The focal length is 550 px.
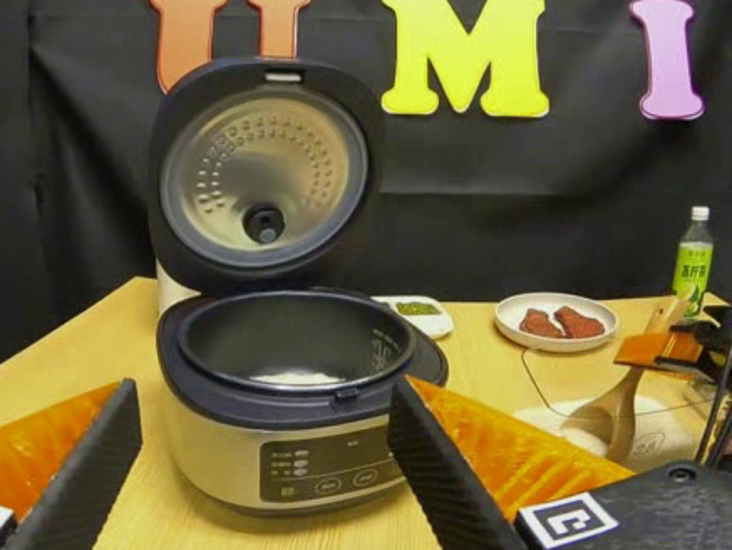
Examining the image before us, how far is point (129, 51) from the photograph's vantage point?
85.4 centimetres

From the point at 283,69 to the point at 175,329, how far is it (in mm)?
272

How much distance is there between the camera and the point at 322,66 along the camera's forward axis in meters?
0.416

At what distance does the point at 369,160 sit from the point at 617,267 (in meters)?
0.781

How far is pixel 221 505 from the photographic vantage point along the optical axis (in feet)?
1.298

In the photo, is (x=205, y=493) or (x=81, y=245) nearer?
(x=205, y=493)

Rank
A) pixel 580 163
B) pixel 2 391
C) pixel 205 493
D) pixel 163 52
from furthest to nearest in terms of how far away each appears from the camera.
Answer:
pixel 580 163 → pixel 163 52 → pixel 2 391 → pixel 205 493

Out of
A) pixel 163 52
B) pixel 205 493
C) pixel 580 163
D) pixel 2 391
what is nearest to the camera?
pixel 205 493

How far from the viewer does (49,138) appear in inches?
35.36

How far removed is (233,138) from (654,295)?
3.310 feet

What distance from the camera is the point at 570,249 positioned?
1.053m

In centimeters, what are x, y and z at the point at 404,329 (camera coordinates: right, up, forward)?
(3.5, -5.6, 47.2)

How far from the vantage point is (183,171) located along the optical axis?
43.9 centimetres

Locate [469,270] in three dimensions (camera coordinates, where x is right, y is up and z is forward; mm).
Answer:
(206, 4, 1054)

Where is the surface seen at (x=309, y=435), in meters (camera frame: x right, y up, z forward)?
(-0.034, -0.124, 0.347)

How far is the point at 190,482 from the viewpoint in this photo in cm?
43.0

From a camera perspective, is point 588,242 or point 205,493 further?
point 588,242

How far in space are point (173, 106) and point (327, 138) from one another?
15.0 cm

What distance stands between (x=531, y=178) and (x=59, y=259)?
979 mm

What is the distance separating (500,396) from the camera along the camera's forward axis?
2.020 ft

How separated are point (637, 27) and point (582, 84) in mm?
218

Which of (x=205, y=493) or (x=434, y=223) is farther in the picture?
(x=434, y=223)

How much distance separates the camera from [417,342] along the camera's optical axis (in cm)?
44.9
